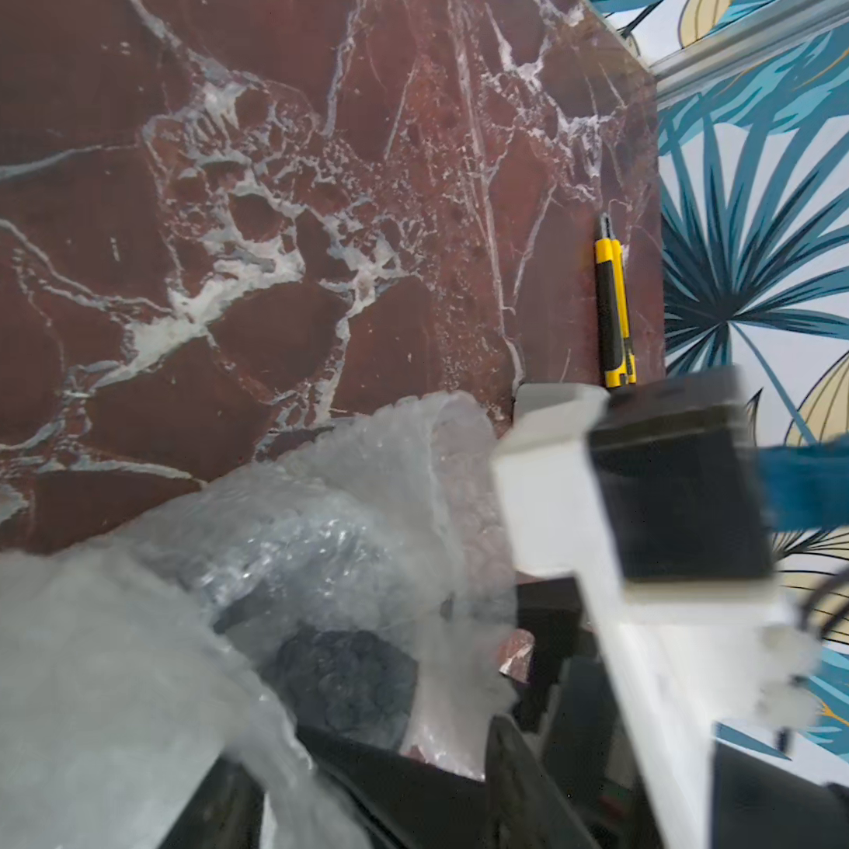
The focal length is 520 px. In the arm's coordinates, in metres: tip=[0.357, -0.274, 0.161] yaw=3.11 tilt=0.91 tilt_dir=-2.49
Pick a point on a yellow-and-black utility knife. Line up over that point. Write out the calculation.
Yellow-and-black utility knife: at (620, 370)
Spot straight below the gripper: (108, 604)
Offset right in the picture ~ 0.412 m
Offset up in the picture ~ 0.129 m
Picture right, in the arm's axes = (cos(yaw), sin(yaw)) = (cos(3.11), sin(3.11)) = (-1.000, 0.032)
Picture up, in the arm's axes = (-sin(yaw), cos(yaw)) = (-0.032, -1.000)
Move = offset right * picture right + offset up * picture up = 0.412 * (-1.000, 0.032) + 0.129 * (-0.032, -1.000) = (-0.416, -0.116) m
Goal = tip + move = (0.357, -0.274) + (-0.416, -0.116) = (-0.059, -0.390) m
Length of the move = sqrt((-0.416)**2 + (-0.116)**2) = 0.432 m
Already lined up (within 0.02 m)? 0.432 >= 0.02, so no
